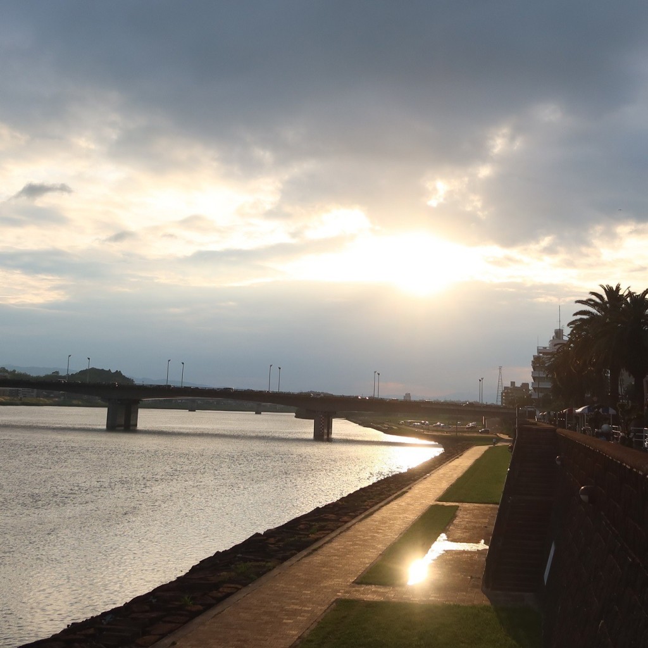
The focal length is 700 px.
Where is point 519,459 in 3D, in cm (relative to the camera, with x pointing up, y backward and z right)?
(-520, -2686, 750)

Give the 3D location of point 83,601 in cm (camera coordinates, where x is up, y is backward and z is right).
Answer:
(-1021, -2583, -884)

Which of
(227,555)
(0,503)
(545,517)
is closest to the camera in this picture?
(545,517)

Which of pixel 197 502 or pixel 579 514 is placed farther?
pixel 197 502

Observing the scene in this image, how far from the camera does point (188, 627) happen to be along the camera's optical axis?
62.4 feet

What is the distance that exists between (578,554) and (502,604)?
561 centimetres

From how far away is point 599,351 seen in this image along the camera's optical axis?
52188 mm

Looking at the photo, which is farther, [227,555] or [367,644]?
[227,555]

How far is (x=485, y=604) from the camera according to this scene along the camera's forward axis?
2105cm

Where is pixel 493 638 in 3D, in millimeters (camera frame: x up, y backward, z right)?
(-8061, -18000, 4343)

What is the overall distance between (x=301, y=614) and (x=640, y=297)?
40878 millimetres

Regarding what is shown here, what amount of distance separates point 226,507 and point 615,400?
3385 cm

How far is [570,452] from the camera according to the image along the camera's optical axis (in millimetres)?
21719

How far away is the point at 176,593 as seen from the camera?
931 inches

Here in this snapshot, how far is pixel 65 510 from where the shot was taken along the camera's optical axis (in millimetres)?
46094

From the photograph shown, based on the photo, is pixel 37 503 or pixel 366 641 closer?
pixel 366 641

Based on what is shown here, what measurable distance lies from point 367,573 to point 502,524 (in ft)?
16.4

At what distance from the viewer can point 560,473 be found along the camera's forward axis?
24.5 meters

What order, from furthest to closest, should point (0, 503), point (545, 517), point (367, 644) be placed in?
point (0, 503) > point (545, 517) > point (367, 644)

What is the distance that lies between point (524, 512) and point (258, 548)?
1298cm

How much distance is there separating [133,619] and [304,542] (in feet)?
43.6

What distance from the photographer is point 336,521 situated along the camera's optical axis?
39781 mm

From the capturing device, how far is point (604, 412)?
45.2 m
